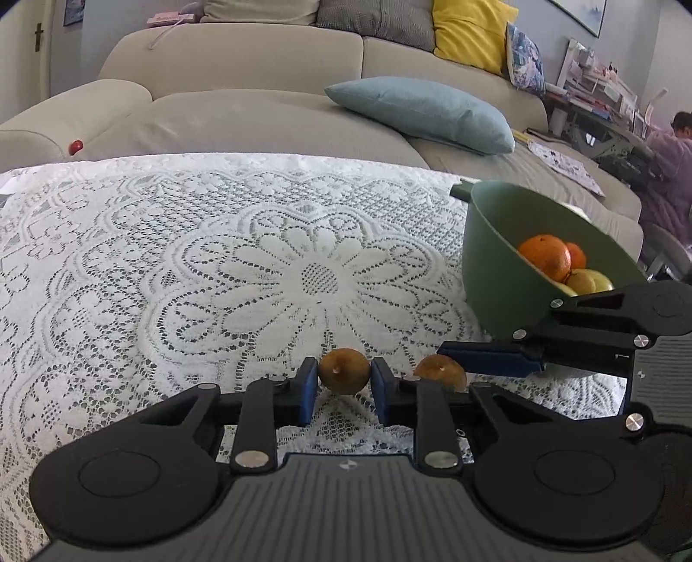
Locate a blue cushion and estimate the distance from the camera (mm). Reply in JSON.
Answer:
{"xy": [424, 113], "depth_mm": 623}

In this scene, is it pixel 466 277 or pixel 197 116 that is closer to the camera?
pixel 466 277

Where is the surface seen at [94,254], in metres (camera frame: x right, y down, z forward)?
(-0.214, -0.029, 0.211)

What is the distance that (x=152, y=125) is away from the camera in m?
0.478

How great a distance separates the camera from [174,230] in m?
0.256

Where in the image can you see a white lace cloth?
(215,258)

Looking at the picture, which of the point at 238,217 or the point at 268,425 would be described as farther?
the point at 238,217

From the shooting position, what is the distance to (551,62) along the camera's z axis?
1.168 meters

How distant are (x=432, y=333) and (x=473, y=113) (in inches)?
24.03

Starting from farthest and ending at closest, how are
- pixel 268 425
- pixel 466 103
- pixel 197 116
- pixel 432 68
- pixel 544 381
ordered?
1. pixel 432 68
2. pixel 466 103
3. pixel 197 116
4. pixel 544 381
5. pixel 268 425

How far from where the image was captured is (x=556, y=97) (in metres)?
1.154

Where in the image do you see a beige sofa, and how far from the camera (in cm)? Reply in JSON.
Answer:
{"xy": [242, 104], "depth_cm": 61.0}

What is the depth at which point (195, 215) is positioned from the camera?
0.277m

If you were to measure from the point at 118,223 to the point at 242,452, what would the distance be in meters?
0.289

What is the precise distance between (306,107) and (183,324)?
634 mm

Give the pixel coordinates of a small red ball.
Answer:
[75,146]

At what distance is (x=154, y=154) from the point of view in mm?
407

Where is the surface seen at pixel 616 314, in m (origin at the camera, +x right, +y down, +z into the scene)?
(0.122, 0.011, 0.108)

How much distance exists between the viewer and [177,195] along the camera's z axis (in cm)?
30.2

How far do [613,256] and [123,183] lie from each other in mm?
551

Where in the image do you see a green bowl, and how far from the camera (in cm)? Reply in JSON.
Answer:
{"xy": [497, 269], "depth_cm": 17.9}

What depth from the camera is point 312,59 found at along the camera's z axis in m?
0.921

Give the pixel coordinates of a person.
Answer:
(670, 173)
